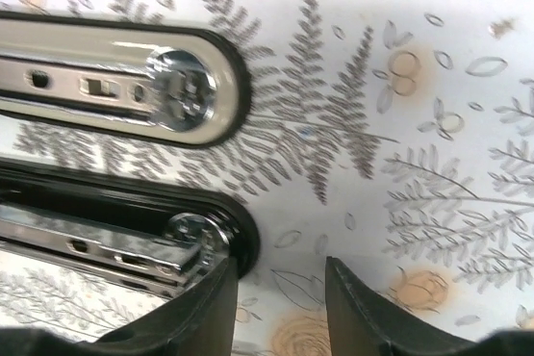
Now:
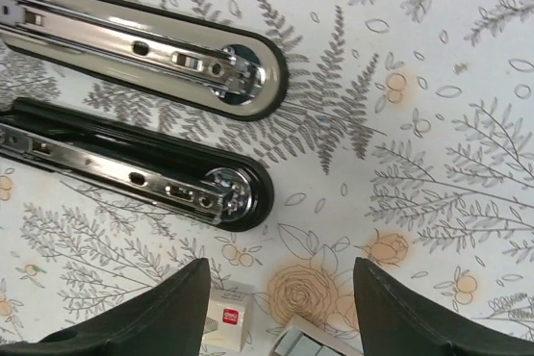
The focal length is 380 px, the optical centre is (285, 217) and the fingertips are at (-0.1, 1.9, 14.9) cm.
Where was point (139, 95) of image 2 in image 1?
[73, 131]
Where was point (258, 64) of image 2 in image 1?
[205, 71]
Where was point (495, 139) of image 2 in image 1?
out of view
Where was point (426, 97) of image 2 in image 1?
[452, 80]
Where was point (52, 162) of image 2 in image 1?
out of view
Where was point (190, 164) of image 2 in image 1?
[146, 212]
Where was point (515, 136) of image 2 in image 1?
out of view
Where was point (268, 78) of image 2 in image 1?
[221, 88]
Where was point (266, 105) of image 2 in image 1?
[225, 125]
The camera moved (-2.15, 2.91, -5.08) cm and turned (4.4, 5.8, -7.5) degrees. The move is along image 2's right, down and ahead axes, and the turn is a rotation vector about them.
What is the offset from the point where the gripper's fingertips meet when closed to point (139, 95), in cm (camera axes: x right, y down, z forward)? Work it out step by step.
Match in image 1: (73, 131)
Lens distortion: small
With the camera's turn undone = (73, 131) rotated by (-4.4, -5.8, 7.5) degrees = (36, 126)
Shift in x = 36 - 139 = -103 px
Pixels from centre = 36 - 285 = -249 px
Depth = (focal length · move right - pixels from centre · move ahead) / shift = (380 · (-2.15) - (-249) · (-5.08)) / (-103) = (-817 - 1264.92) / (-103) = -2081.92 / (-103) = 20.2 cm
Right of the camera = (x - centre x) · depth / focal length = (139 - 285) · 20.2 / 380 = -7.8 cm
Down from the camera = (y - centre y) · depth / focal length = (95 - 217) · 20.2 / 380 = -6.5 cm
From the fingertips = (right, down, depth) - fingertips = (-7.8, -6.5, 20.2) - (-0.1, 1.9, 14.9) = (-7.7, -8.4, 5.3) cm
If I closed now, would that point be between the fingertips? no
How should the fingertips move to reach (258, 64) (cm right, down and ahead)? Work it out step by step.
Match in image 1: (205, 71)
Lens distortion: small
With the camera's turn undone = (205, 71) rotated by (-4.4, -5.8, 7.5) degrees = (185, 89)
Shift in x = 185 - 258 = -73 px
Pixels from centre = 185 - 285 = -100 px
Depth = (focal length · move right - pixels from centre · move ahead) / shift = (380 · (-2.15) - (-100) · (-5.08)) / (-73) = (-817 - 508) / (-73) = -1325 / (-73) = 18.2 cm
Right of the camera = (x - centre x) · depth / focal length = (258 - 285) · 18.2 / 380 = -1.3 cm
Down from the camera = (y - centre y) · depth / focal length = (64 - 217) · 18.2 / 380 = -7.3 cm
From the fingertips = (right, down, depth) - fingertips = (-1.3, -7.3, 18.2) - (-0.1, 1.9, 14.9) = (-1.2, -9.2, 3.3) cm
If I closed now, would that point be between the fingertips? no
